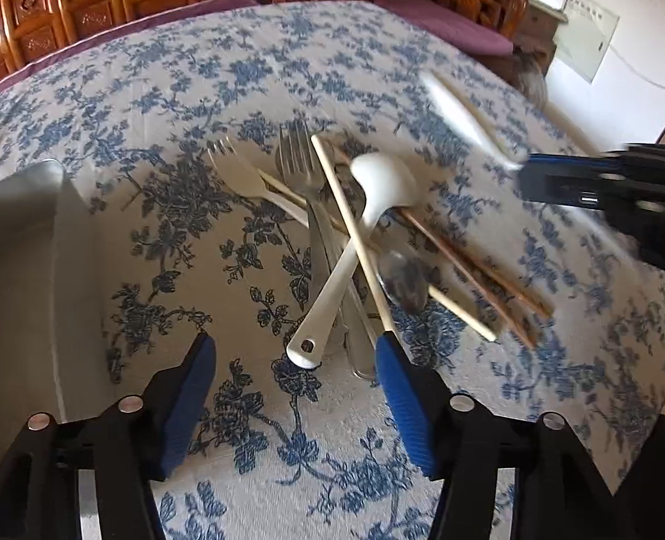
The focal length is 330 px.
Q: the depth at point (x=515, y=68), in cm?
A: 94.7 centimetres.
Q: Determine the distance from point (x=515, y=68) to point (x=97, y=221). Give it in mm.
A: 1355 millimetres.
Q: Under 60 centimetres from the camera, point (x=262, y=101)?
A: Yes.
